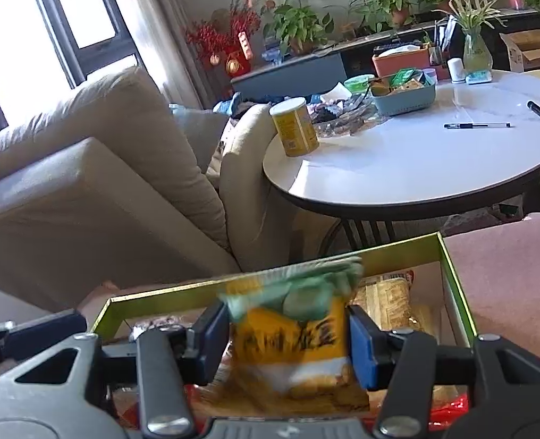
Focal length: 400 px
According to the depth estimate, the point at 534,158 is 556 mm from the camera.
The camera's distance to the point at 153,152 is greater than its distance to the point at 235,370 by 442 mm.
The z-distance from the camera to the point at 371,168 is 729 mm.
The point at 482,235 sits 314 mm from the camera.
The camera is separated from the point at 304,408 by 118 mm.
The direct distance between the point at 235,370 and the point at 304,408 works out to 27 mm.
